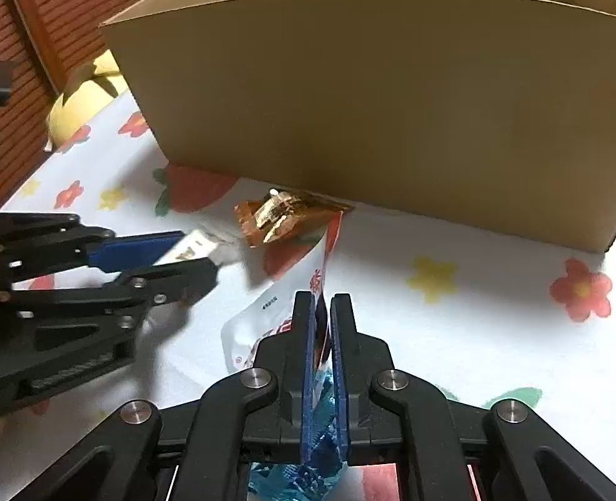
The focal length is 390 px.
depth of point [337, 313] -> 0.110 m
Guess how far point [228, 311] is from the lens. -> 0.191 m
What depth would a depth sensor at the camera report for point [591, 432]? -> 0.113 m
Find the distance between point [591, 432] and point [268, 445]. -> 0.135 m
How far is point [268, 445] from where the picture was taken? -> 0.070 m
